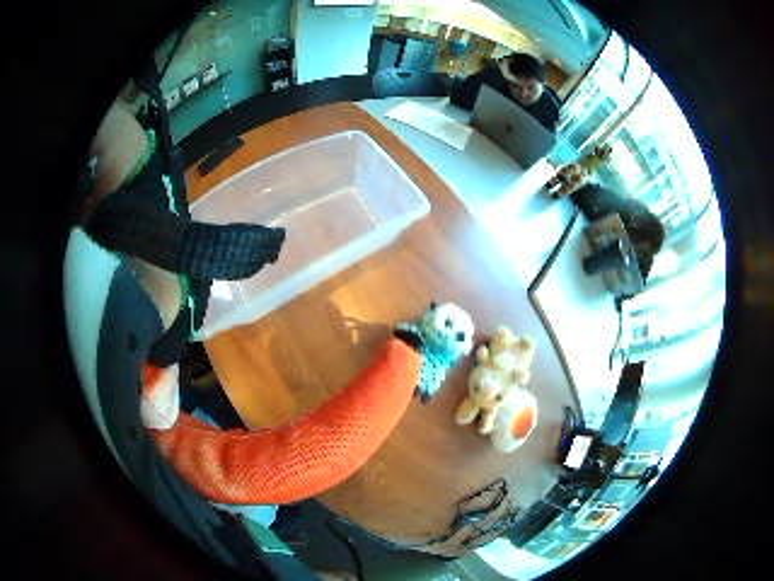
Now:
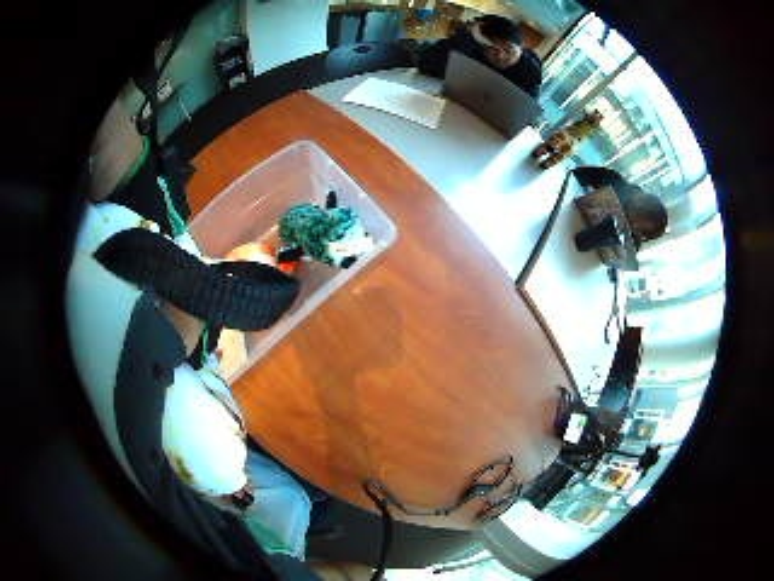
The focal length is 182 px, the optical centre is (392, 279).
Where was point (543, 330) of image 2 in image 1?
[552, 344]
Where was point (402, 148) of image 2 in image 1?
[433, 161]
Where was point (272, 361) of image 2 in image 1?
[273, 317]
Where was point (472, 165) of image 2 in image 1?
[493, 188]
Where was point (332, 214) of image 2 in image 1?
moved
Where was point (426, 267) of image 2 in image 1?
[446, 258]
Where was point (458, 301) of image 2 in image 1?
[473, 294]
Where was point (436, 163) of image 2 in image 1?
[461, 177]
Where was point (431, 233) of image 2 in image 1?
[453, 231]
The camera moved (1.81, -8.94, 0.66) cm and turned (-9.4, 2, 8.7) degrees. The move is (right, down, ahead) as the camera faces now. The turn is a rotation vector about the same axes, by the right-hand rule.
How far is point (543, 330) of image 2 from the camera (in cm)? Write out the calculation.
In image 1: (552, 344)
Lens distortion: too large to triangulate
Depth ≈ 36.5 cm
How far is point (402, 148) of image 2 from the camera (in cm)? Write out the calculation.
In image 1: (433, 161)
Lens distortion: too large to triangulate
Depth ≈ 36.6 cm
